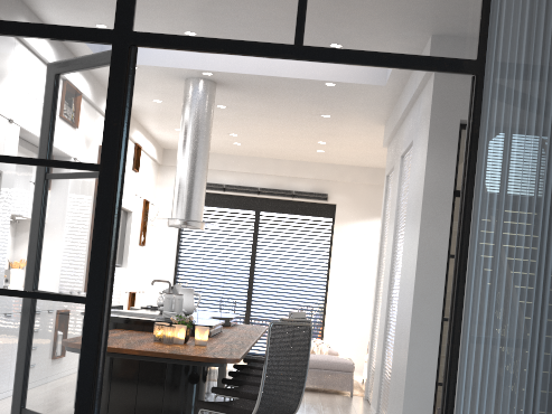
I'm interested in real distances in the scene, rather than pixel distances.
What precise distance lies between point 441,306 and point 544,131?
4487 mm

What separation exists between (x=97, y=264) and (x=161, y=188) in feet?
41.8

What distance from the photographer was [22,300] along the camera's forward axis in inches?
149

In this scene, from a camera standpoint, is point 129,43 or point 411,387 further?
point 411,387

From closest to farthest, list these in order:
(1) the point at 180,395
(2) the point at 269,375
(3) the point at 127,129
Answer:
(3) the point at 127,129 → (2) the point at 269,375 → (1) the point at 180,395

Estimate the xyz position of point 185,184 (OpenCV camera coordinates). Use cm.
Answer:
(-95, -24, 1043)

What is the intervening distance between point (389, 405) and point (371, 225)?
7.57 m

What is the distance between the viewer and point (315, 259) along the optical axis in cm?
1646

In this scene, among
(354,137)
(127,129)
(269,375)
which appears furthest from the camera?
(354,137)

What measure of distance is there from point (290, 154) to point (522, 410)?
12.5 meters

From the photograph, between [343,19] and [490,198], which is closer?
[490,198]

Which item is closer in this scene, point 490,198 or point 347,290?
point 490,198

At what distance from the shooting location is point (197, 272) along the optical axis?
651 inches

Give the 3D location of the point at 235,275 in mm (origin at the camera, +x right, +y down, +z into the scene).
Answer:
(-675, 1152, 16524)

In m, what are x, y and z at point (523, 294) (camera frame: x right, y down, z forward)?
(0.86, 0.31, 3.48)

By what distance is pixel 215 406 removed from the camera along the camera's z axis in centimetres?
615

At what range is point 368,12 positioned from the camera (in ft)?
12.6

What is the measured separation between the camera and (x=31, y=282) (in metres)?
3.79

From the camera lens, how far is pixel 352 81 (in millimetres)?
10073

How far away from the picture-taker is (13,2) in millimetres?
3884

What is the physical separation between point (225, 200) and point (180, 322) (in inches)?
397

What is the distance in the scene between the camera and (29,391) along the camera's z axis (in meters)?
3.75

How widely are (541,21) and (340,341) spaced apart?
1294 cm
